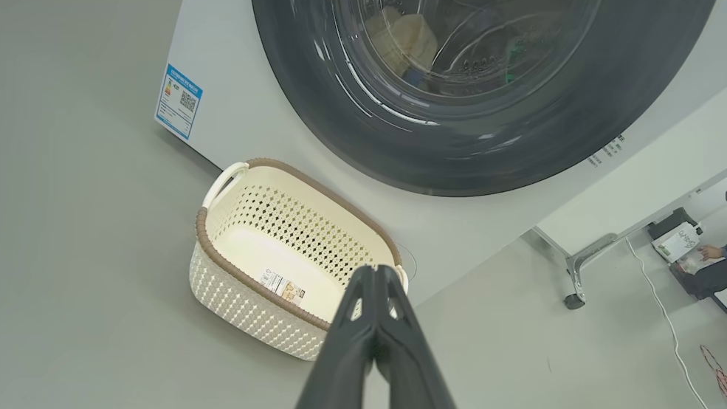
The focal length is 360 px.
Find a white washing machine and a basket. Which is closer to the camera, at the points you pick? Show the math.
White washing machine: pixel (446, 85), depth ≈ 46.4 cm
Basket: pixel (286, 238), depth ≈ 60.6 cm
Compare the depths: 46.4 < 60.6
Closer: white washing machine
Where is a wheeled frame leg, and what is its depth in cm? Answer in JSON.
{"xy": [574, 300], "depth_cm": 115.4}
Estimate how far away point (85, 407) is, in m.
0.350
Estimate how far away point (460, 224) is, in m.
0.537
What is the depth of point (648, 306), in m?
1.747
